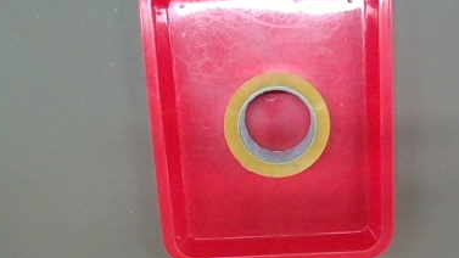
(1) Which should you avoid if you want the larger object, the red tray at pixel (270, 62) or the tape?
Solution: The tape.
(2) Claim one: the tape is bigger than the red tray at pixel (270, 62). Claim two: the red tray at pixel (270, 62) is bigger than the tape. Which claim is false, claim two or claim one?
Solution: Claim one.
